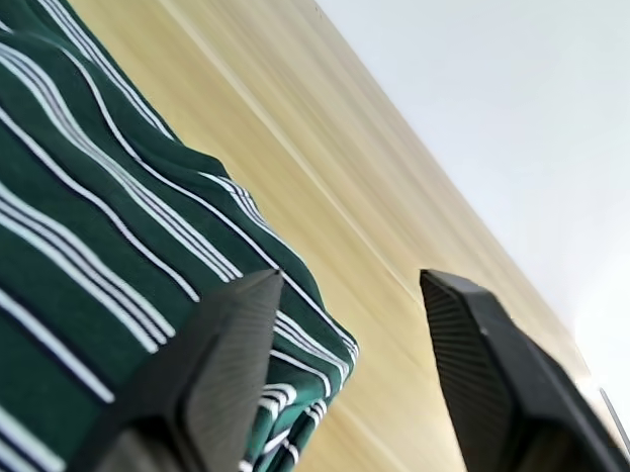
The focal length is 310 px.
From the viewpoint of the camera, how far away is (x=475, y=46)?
47.9cm

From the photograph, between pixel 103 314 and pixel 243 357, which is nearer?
pixel 243 357

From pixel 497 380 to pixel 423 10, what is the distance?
57.1 centimetres

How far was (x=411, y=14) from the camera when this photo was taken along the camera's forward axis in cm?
48.5

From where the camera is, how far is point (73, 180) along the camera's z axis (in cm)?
14.2

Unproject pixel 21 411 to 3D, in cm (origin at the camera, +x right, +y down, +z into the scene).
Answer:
(-9.0, 5.4, 9.1)

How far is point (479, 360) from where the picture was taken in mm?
61

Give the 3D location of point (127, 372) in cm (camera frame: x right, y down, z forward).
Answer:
(-7.1, 5.2, 11.6)

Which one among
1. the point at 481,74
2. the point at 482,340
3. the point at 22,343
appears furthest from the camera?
the point at 481,74

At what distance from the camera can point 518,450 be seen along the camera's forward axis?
5.3cm

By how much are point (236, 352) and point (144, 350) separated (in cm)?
7.6

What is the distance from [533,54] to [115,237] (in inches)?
23.18

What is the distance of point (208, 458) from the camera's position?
2.37 inches

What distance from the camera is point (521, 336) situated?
0.06 meters

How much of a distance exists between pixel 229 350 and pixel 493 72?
582 millimetres

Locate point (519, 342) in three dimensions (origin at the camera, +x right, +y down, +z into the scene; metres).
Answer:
(0.041, 0.021, 0.060)

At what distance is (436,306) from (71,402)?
0.12 m

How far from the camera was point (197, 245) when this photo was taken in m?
0.17

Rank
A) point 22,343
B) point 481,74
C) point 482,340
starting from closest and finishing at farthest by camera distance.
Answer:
point 482,340 → point 22,343 → point 481,74

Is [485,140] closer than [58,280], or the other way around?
[58,280]

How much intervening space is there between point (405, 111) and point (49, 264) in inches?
21.40

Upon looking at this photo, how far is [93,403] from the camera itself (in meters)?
0.10

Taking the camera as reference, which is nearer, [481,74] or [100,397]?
[100,397]
